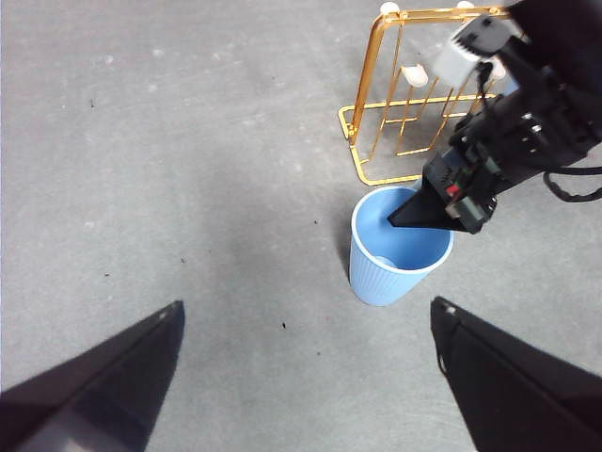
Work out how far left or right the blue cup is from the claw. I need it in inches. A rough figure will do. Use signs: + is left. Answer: -4
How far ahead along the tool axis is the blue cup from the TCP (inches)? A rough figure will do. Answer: 11
